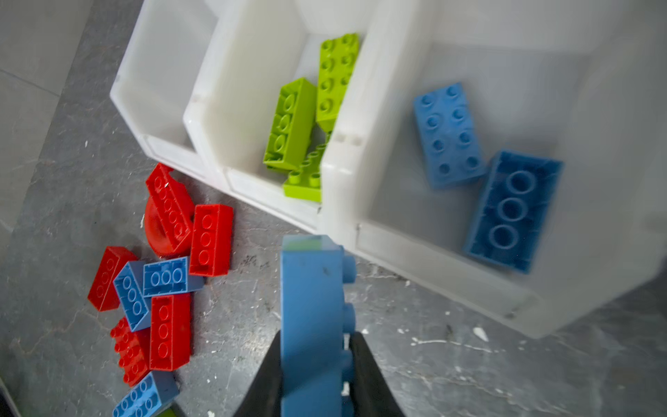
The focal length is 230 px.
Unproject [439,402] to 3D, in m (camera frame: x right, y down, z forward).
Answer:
(0.082, 0.123, 0.158)

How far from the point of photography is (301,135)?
0.183 metres

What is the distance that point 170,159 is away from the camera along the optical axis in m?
0.239

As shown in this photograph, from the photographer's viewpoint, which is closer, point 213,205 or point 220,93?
point 220,93

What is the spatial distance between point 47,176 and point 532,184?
2.197 feet

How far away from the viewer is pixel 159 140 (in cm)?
23.7

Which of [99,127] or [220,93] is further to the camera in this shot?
[99,127]

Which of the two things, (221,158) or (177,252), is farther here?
(177,252)

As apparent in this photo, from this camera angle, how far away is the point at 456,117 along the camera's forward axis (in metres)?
0.155

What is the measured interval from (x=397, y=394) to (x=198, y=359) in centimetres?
19.3

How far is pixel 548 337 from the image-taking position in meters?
0.143

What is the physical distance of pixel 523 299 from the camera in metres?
0.115

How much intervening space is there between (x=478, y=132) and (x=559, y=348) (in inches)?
5.35

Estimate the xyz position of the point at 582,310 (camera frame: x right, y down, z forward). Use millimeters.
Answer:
(112, 40, 98)

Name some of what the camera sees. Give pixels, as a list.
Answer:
- blue brick (310, 295)

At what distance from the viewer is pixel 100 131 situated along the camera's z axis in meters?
0.367

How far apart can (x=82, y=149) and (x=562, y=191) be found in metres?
0.585

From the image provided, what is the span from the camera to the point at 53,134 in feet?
1.401
